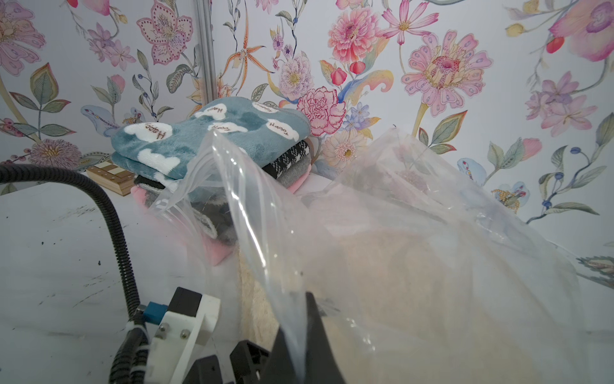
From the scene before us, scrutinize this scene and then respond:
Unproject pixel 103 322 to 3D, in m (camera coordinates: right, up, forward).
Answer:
(-0.239, -0.157, 0.261)

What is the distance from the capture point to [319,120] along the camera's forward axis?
632 millimetres

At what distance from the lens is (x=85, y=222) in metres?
0.395

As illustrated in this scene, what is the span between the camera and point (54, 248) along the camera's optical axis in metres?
0.342

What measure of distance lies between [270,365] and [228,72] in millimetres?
836

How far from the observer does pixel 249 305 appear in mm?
291

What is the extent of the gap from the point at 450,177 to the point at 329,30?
443 mm

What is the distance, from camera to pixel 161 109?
0.705 m

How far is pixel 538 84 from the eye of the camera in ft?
1.266

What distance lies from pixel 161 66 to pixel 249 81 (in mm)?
268

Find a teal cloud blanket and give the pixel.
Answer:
(199, 138)

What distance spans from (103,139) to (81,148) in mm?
53

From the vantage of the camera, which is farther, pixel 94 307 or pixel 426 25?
pixel 426 25

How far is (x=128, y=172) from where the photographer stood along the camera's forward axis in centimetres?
49.2

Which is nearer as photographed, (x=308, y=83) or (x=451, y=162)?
(x=451, y=162)

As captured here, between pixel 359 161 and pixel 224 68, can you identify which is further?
pixel 224 68

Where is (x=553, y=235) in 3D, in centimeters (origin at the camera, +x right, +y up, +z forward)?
(52.5, -9.9, 44.3)

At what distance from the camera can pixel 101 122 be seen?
588mm
